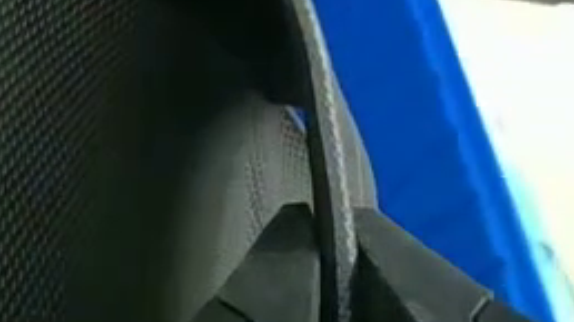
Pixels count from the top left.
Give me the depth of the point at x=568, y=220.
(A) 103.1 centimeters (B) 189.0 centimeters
B
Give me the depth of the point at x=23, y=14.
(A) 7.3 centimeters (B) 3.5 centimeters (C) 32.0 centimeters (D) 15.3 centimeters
D
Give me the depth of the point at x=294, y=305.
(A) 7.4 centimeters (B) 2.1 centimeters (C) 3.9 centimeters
A
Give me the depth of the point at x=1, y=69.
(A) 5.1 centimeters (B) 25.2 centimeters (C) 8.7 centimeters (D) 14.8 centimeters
D
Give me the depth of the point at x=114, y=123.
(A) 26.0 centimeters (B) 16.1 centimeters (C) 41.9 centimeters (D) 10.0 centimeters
B
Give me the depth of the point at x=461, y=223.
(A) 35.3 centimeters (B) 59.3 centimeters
A
